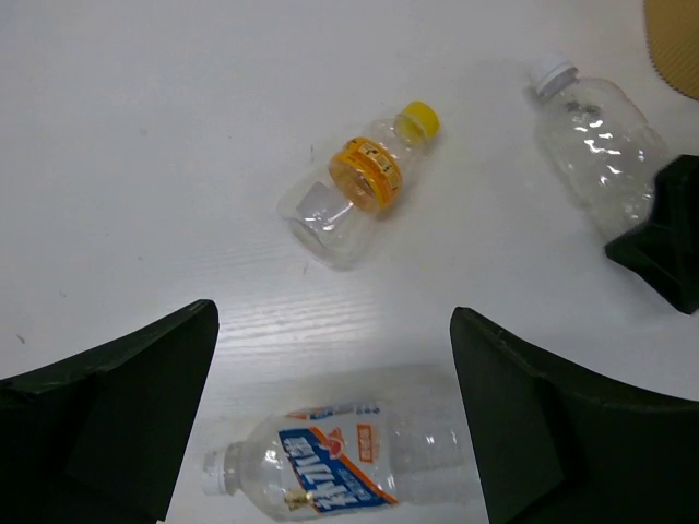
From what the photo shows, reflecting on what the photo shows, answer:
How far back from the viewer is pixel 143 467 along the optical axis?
3.90 inches

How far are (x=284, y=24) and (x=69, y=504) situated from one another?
0.415 meters

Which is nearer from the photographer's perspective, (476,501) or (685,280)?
(685,280)

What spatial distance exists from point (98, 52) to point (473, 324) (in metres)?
0.440

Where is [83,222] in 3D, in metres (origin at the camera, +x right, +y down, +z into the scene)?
(-0.229, -0.038, 0.366)

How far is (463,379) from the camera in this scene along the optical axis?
13.3cm

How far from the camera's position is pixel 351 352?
0.338 metres

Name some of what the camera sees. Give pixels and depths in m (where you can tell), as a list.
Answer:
- yellow cap [421,118]: 0.336 m
- blue-labelled clear bottle [350,459]

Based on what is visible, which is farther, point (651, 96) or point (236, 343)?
point (651, 96)

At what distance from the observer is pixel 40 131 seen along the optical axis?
0.384 metres

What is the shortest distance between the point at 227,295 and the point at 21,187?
0.214 meters

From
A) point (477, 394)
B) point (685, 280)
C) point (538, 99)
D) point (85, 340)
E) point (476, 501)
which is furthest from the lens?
point (538, 99)

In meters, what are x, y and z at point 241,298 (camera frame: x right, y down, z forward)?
(-0.087, 0.026, 0.349)

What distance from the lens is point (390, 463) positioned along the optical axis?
0.861 ft

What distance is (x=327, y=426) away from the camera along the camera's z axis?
273 mm

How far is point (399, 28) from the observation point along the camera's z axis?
0.388 metres

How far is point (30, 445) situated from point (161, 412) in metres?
0.045

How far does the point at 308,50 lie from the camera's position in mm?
387
